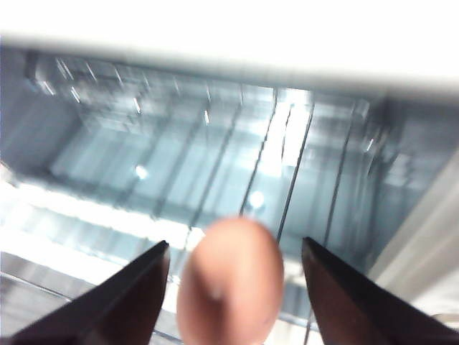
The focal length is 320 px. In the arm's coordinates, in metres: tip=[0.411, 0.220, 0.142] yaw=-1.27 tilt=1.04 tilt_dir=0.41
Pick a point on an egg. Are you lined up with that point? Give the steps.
Egg: at (230, 284)
Where the gripper would land if lowered straight down: (237, 249)
Gap right in the image ≈ -0.002 m
Gap up in the image ≈ -0.014 m
Image right, in the arm's axes = (cos(yaw), sin(yaw)) = (cos(-1.27), sin(-1.27)) = (0.296, -0.955)
Image up, in the arm's axes = (-sin(yaw), cos(yaw)) = (0.955, 0.296)
Move = gap right * image right + gap up * image up = -0.002 * (0.296, -0.955) + (-0.014) * (0.955, 0.296) = (-0.014, -0.002) m
Goal = tip + move = (0.411, 0.220) + (-0.014, -0.002) = (0.397, 0.218) m
Distance to move = sqrt((-0.014)^2 + (-0.002)^2) = 0.014 m
Lined up (within 0.02 m)? 0.014 < 0.02, so yes
